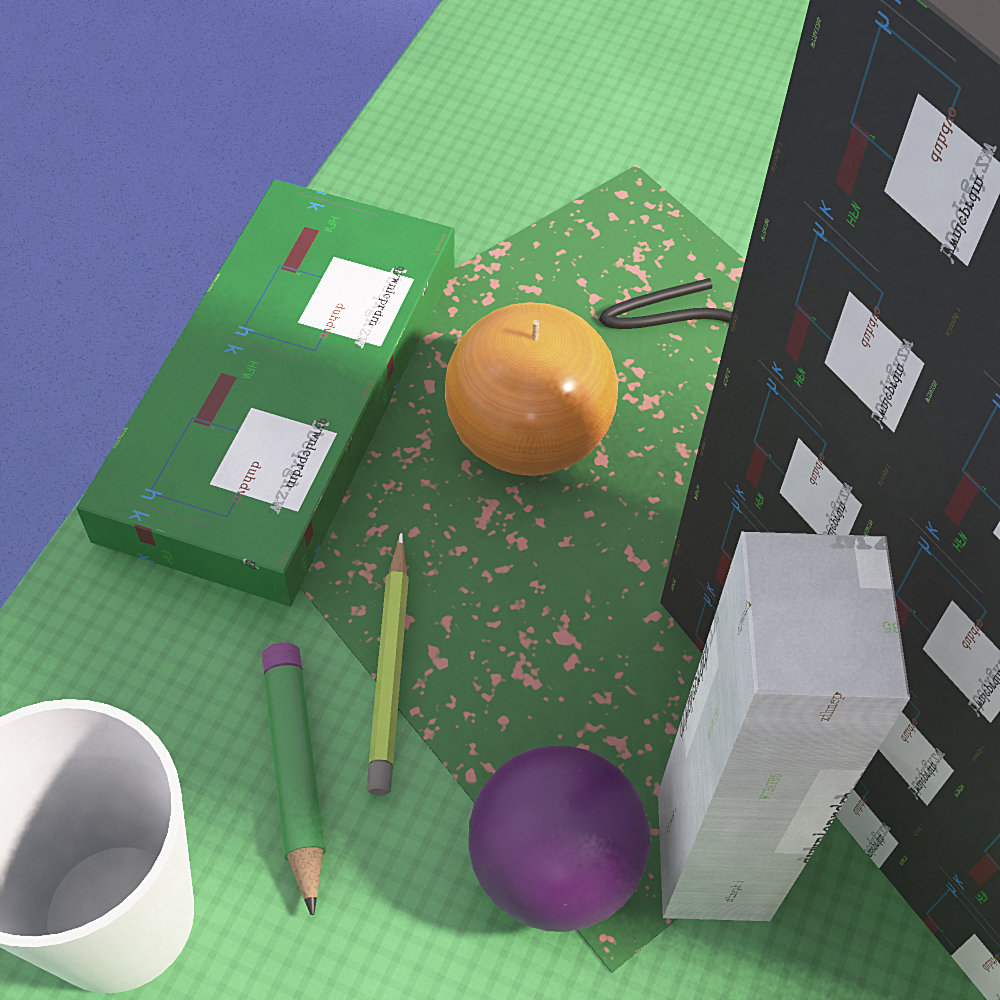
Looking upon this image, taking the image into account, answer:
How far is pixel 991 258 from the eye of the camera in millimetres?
328

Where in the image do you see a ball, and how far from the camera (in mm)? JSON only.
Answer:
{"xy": [559, 838], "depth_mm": 471}

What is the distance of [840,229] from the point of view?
370 millimetres

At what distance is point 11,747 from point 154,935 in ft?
0.25

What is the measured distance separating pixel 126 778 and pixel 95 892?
62mm

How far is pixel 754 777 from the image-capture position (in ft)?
1.33

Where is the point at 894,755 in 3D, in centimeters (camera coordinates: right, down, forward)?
(13.2, 8.6, 48.0)

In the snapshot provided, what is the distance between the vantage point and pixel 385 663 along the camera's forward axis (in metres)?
0.56

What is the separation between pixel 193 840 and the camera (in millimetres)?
532

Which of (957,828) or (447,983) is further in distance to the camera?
(447,983)

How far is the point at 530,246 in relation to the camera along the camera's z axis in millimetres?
696

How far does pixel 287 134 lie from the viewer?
207.8 centimetres

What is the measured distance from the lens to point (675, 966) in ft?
1.68

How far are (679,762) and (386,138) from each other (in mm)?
389

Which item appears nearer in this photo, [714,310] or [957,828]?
[957,828]

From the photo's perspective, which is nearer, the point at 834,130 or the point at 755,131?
the point at 834,130

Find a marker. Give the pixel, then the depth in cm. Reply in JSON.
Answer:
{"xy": [294, 767], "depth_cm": 53.3}

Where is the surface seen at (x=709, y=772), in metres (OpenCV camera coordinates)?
(0.062, 0.081, 0.425)

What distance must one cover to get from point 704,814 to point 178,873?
6.54 inches
